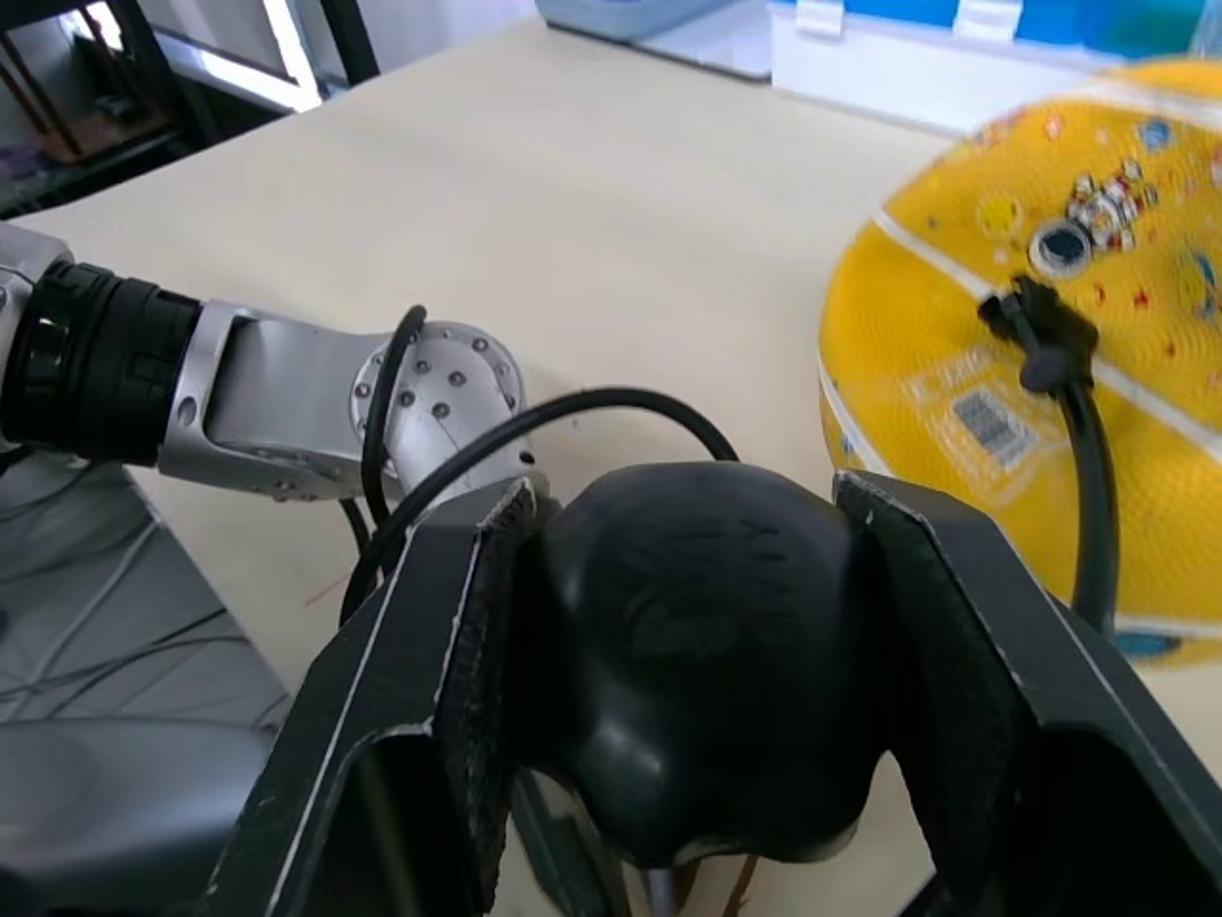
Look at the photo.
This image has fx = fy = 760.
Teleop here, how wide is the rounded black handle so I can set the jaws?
Approximately 3.7 centimeters
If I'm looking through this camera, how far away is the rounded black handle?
Approximately 7.1 centimeters
